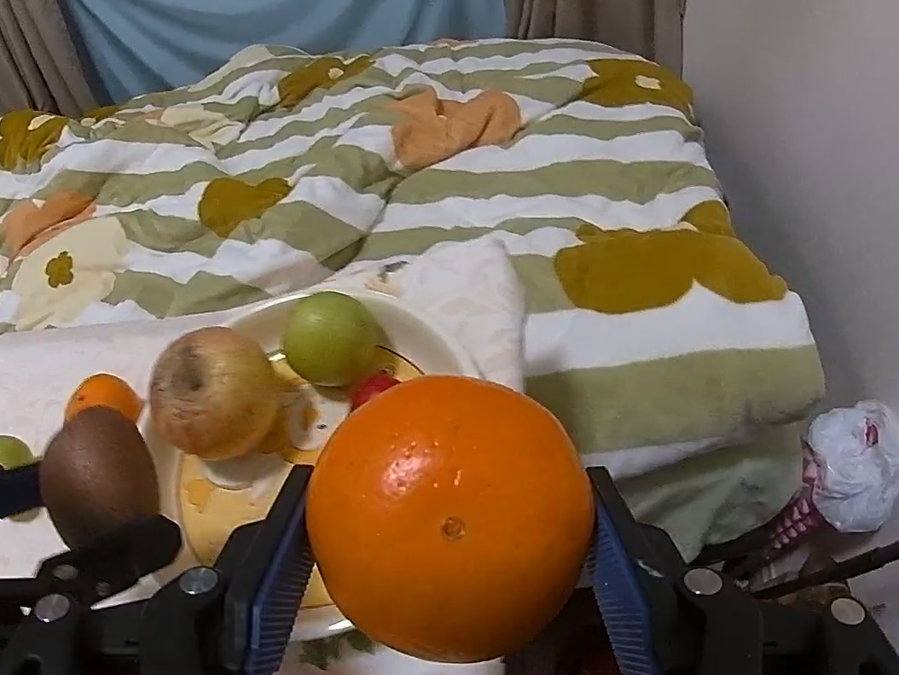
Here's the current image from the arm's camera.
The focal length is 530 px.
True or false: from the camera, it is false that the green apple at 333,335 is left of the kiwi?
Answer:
True.
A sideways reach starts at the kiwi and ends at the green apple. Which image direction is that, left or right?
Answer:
Right.
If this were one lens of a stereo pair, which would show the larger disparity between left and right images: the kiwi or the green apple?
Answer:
The kiwi.
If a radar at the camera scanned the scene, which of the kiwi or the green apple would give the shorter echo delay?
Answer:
The kiwi.
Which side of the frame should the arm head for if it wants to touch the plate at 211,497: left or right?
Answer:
Left.
